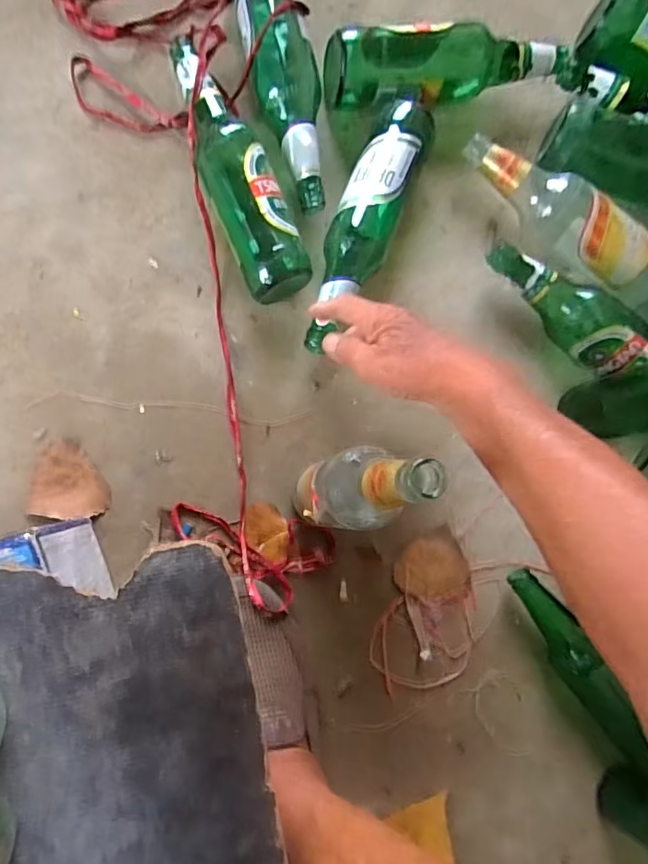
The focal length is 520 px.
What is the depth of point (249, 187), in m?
0.50
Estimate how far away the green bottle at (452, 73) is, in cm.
56.4
